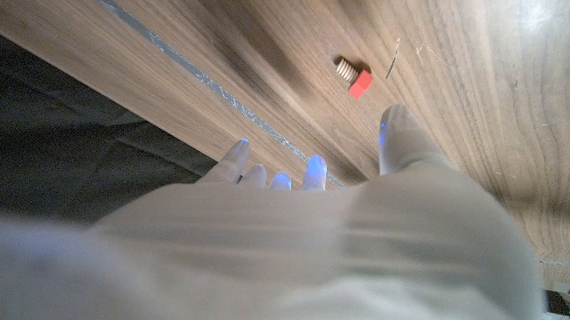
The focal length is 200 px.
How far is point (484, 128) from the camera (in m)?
0.207
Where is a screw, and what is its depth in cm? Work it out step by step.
Location: (361, 78)
Edges: (336, 69), (367, 88)
Size in pixels = √((367 − 336)² + (88 − 69)²) = 36 px
Actual size ≈ 3.3 cm
Depth = focal length × actual size / size in pixels = 200 × 3.3 / 36 = 18.3 cm
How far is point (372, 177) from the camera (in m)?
0.362
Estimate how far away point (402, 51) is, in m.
0.166
